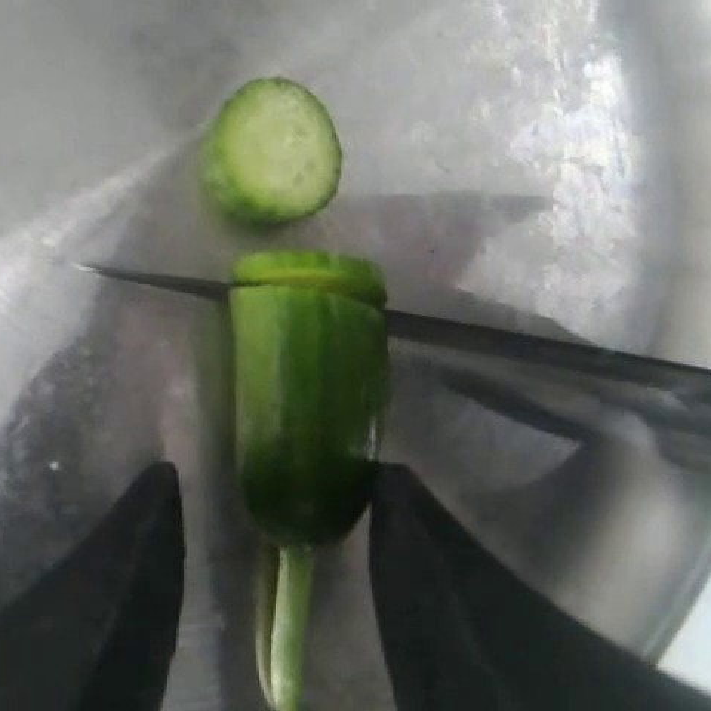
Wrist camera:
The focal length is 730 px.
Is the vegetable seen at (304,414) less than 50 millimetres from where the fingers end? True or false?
true
